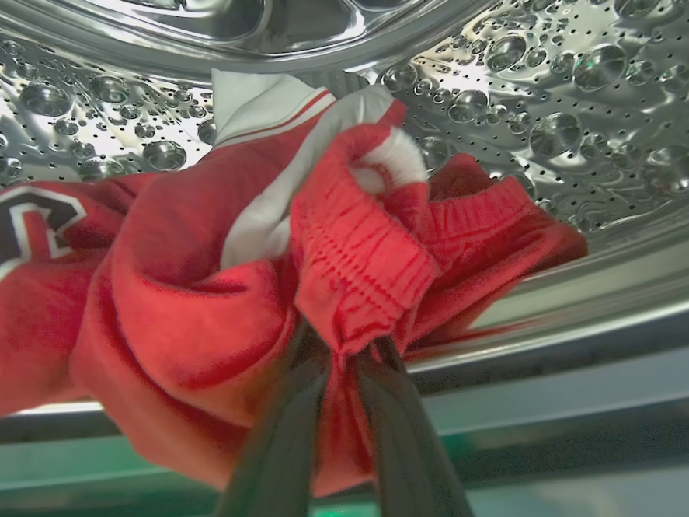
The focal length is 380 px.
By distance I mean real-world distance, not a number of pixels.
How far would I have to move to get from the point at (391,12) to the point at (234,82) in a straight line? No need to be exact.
12 cm
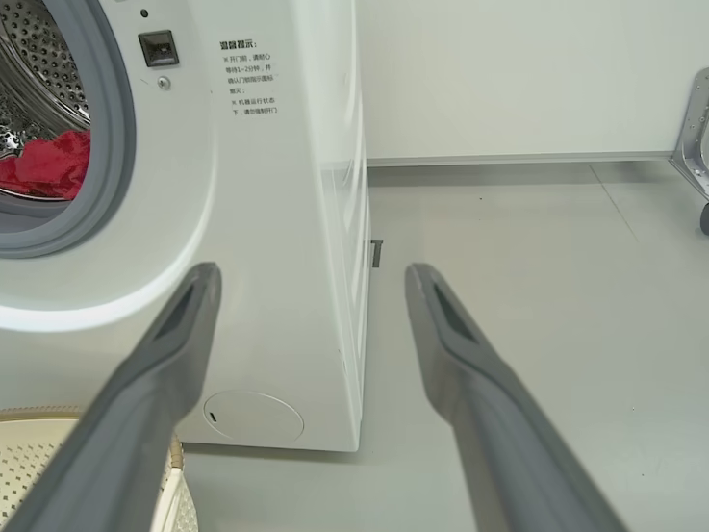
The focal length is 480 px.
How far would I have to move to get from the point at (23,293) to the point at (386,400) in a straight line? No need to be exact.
42 cm
